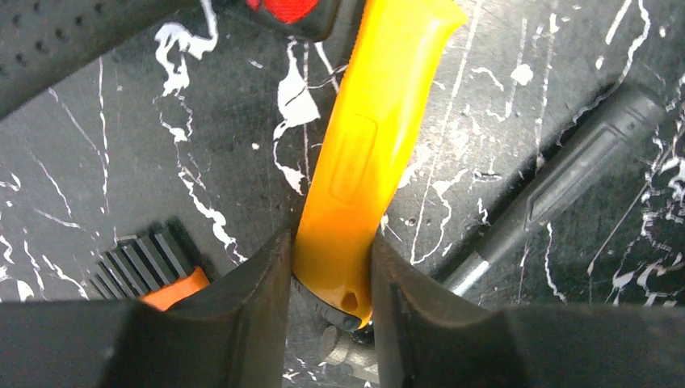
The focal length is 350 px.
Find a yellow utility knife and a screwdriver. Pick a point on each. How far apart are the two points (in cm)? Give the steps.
Yellow utility knife: pixel (407, 27), depth ≈ 9.9 cm
Screwdriver: pixel (628, 115), depth ≈ 11.7 cm
Gap across the image ≈ 8.2 cm
Depth gap = 11.7 - 9.9 = 1.8 cm
Total distance = √(gap across the image² + depth gap²) = √(8.2² + 1.8²) = 8.4 cm
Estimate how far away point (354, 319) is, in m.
0.139
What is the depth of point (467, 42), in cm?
11.6
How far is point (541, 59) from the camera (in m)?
0.119
